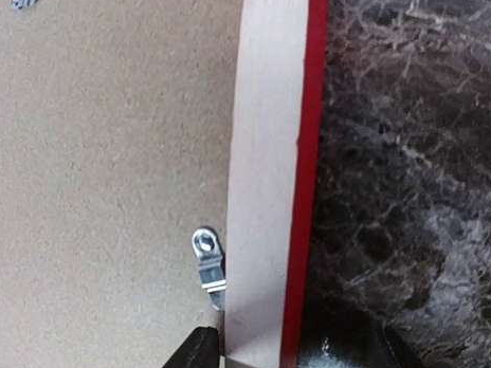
<question>What lateral offset do the fingertips have to make up to be aligned with the small metal clip at 206,241, in cm?</question>
<answer>left by 2.5 centimetres</answer>
<question>on the wrist cam picture how far up or down is the small metal clip at 206,241 from where the fingers aim
Answer in cm.</question>
<answer>up by 2.1 centimetres</answer>
<question>What's the remaining forward stroke to the small metal clip at 206,241, in cm?</question>
<answer>2.0 centimetres</answer>
